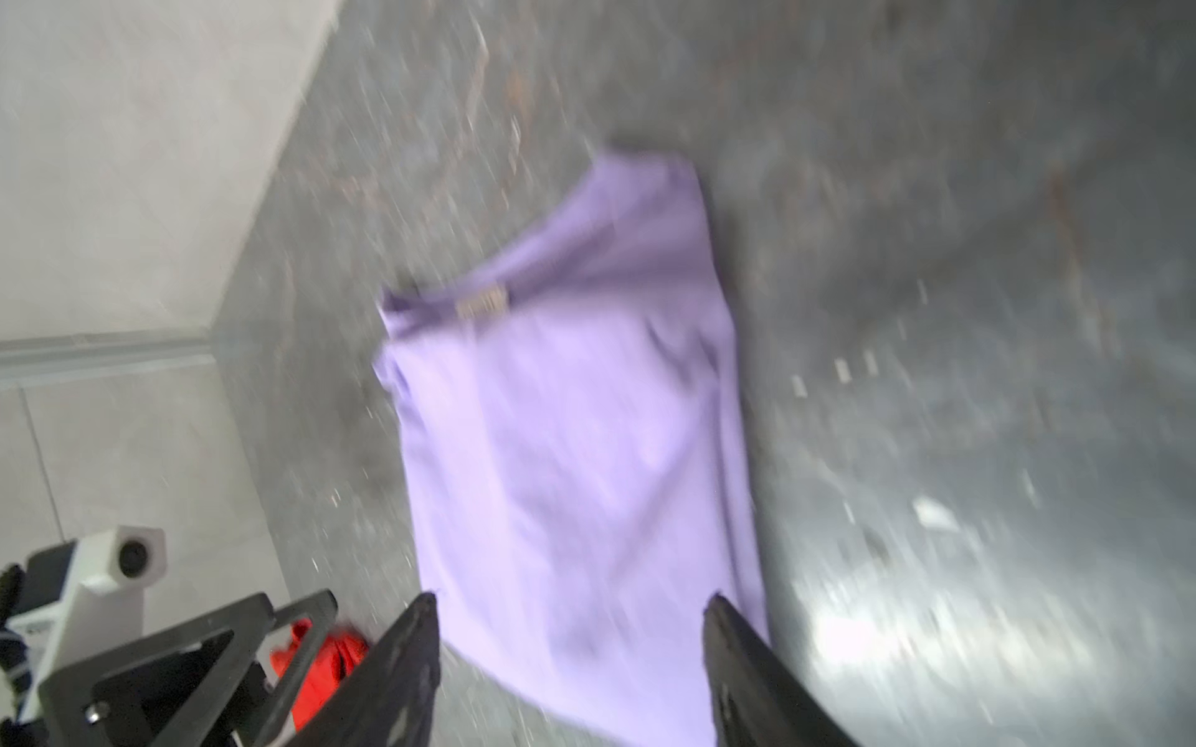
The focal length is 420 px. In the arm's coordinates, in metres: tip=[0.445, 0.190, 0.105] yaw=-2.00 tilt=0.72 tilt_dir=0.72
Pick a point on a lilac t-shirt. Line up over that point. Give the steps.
Lilac t-shirt: at (558, 369)
Going straight down, the gripper lands at: (692, 492)
Gap right in the picture ≈ -0.051 m
Gap up in the picture ≈ 0.037 m
Picture right, in the arm's axes = (cos(yaw), sin(yaw)) = (cos(-2.00), sin(-2.00)) = (-0.416, -0.909)
Picture up, in the arm's axes = (-sin(yaw), cos(yaw)) = (0.909, -0.416)
Move = gap right * picture right + gap up * picture up = -0.051 * (-0.416, -0.909) + 0.037 * (0.909, -0.416) = (0.055, 0.031) m
New position = tip + move = (0.445, 0.190) + (0.055, 0.031) = (0.500, 0.221) m
Length of the move = sqrt(0.055^2 + 0.031^2) = 0.063 m
Already lined up (within 0.02 m)? 0.063 >= 0.02, so no
